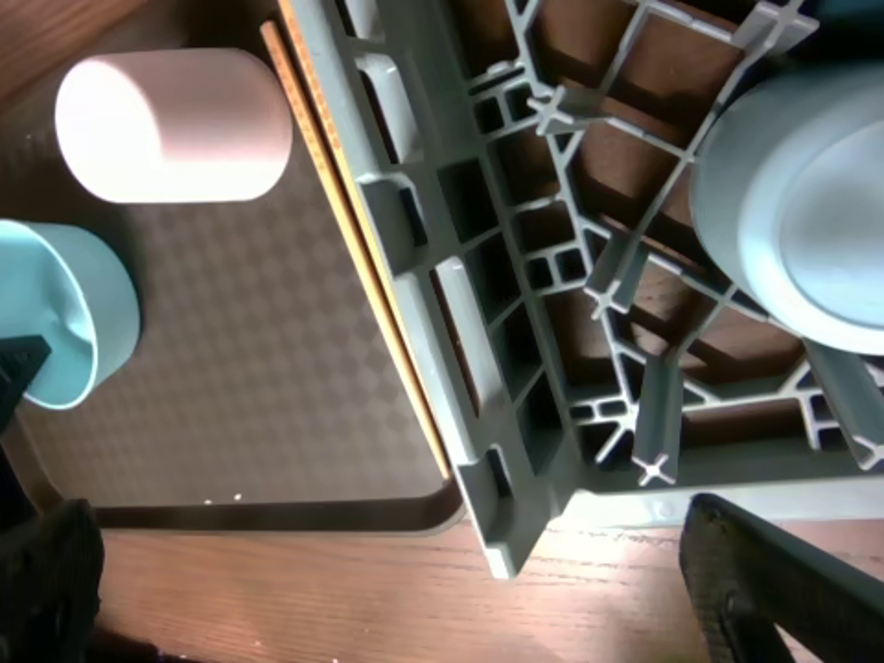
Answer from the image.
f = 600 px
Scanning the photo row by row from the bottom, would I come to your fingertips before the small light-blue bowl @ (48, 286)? Yes.
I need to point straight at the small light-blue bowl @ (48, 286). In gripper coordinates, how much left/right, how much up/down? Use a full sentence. The alignment correction needed for the small light-blue bowl @ (48, 286) in gripper coordinates is 22.5 centimeters to the left and 7.0 centimeters down.
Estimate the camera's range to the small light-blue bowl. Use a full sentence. The small light-blue bowl has a depth from the camera of 40.3 centimeters.
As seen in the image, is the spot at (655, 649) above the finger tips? No.
